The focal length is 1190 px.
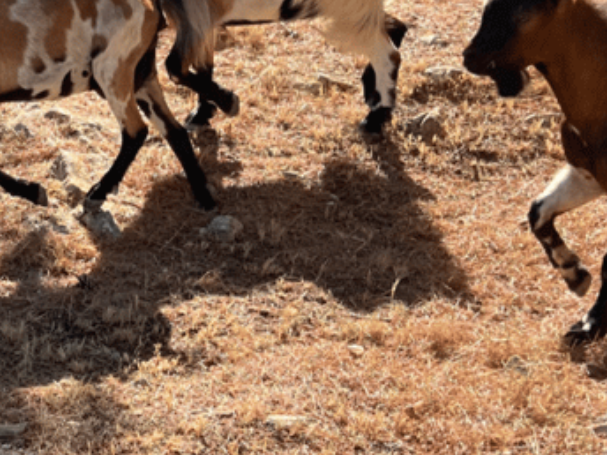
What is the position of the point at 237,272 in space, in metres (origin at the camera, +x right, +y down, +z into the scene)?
(-0.33, 0.22, 5.86)

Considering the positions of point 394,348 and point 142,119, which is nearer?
point 394,348

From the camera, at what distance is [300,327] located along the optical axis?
212 inches

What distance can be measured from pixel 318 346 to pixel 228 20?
8.38ft

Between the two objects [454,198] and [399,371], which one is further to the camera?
[454,198]

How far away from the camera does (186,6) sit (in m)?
6.65

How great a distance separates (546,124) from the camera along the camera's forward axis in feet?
24.6

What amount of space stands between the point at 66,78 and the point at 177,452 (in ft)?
7.53

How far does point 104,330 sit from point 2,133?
215 centimetres

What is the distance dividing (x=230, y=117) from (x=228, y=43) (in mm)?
1252

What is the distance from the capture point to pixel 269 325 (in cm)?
539

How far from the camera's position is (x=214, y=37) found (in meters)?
6.93

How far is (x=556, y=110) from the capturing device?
774 centimetres

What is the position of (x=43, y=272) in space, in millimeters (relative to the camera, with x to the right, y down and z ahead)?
(-1248, 219, 5638)

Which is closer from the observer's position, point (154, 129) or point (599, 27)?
point (599, 27)

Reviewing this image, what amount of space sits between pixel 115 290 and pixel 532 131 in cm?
304

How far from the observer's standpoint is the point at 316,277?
19.2 ft

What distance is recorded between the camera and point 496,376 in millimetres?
5148

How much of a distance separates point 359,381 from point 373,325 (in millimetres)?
473

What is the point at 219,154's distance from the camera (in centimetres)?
702

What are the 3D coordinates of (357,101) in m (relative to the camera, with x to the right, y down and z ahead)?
(0.34, -0.82, 7.71)
